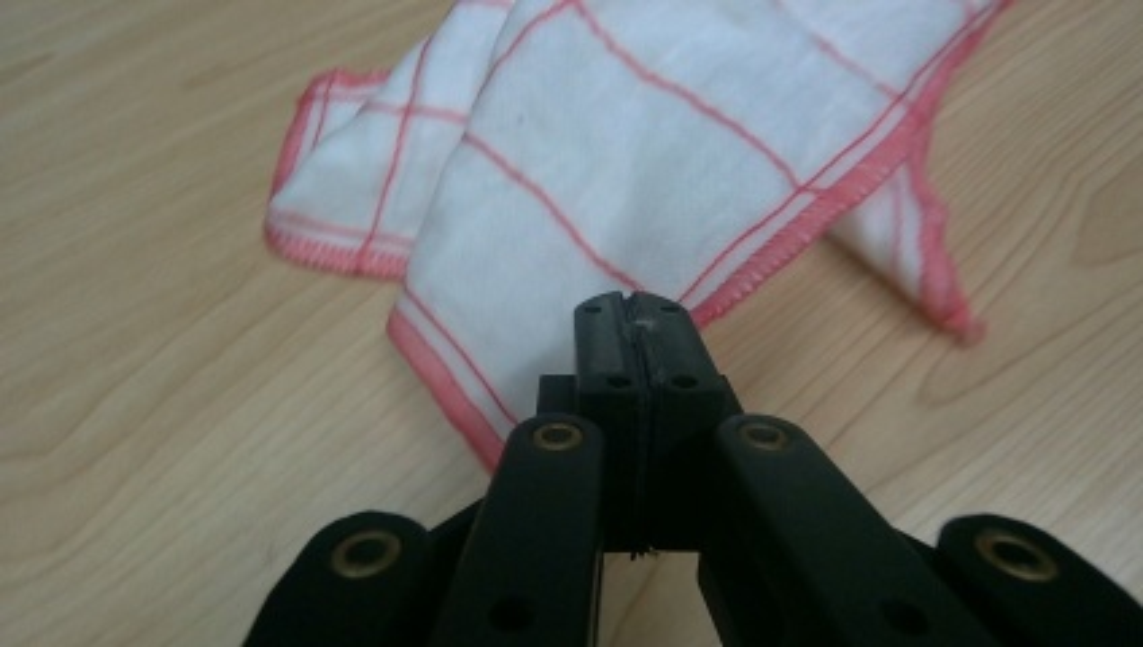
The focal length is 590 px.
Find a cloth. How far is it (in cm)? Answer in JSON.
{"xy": [597, 146], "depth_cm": 15.9}
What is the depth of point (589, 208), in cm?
15.4
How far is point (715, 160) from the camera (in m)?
0.154
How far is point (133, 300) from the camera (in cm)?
16.2
